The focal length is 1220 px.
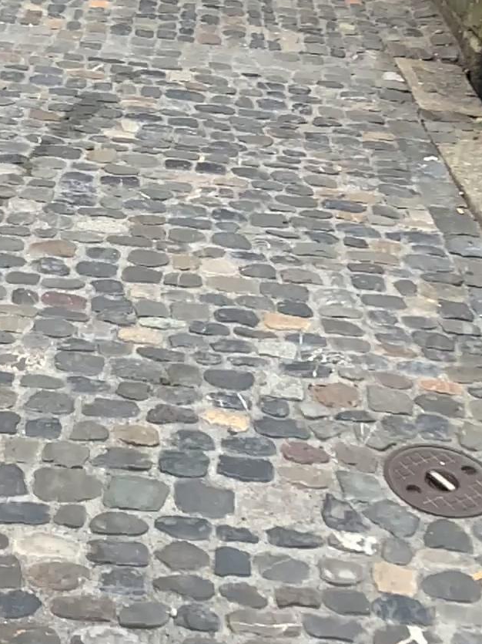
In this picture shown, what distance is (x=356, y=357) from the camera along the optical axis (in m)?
2.91

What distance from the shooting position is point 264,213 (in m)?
3.52

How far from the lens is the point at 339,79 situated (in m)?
4.63

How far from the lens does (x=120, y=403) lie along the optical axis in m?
2.60

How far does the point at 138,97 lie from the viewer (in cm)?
422

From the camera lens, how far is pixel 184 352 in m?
2.82

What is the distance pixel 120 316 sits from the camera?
292 cm

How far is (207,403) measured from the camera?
2652 millimetres

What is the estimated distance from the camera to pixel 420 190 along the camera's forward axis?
381 cm

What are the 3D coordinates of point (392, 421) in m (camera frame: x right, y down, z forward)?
(0.32, 0.21, 2.70)

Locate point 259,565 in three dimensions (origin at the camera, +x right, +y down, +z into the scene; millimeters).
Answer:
(30, 423, 2243)
